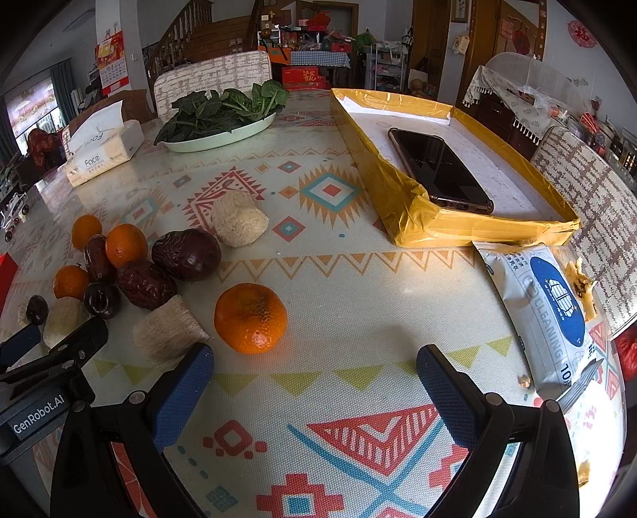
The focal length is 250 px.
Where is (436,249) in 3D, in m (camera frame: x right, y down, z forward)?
(0.086, -0.018, 0.157)

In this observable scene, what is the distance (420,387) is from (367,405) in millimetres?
28

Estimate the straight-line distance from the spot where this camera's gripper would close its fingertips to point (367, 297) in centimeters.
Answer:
3.8

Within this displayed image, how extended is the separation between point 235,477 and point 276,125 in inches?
14.72

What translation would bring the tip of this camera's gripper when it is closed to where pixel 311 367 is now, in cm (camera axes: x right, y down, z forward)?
(-0.3, 0.8, -1.7)

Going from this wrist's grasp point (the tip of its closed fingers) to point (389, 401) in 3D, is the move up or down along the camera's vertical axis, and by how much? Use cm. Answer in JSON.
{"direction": "down", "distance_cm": 2.3}

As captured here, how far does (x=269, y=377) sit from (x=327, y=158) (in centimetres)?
21.0

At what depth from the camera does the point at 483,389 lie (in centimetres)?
9.8

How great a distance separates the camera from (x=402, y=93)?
2.622 m

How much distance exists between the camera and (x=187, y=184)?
0.211 m

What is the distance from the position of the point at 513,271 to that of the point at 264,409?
16.4 centimetres

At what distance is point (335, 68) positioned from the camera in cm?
192.0

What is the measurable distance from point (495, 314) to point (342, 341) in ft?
0.337

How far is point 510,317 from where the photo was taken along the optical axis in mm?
122

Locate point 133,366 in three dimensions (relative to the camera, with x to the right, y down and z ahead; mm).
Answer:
(-105, 53, 106)

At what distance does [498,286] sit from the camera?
0.426ft

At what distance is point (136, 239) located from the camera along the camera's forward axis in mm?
133

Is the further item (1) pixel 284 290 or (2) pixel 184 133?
(2) pixel 184 133

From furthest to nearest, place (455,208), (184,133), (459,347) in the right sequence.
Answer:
1. (184,133)
2. (455,208)
3. (459,347)

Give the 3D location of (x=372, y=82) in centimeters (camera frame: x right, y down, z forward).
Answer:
(84.7, -283.1, 270.5)

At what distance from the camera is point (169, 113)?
587 mm

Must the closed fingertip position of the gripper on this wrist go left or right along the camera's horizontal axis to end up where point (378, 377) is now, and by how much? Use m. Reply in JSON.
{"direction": "right", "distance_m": 0.030}

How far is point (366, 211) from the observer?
0.179m

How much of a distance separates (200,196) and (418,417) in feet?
0.750

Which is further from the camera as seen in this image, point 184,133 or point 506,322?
point 184,133

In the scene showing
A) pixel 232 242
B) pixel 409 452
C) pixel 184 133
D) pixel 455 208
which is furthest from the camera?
pixel 184 133

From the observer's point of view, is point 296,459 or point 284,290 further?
point 284,290
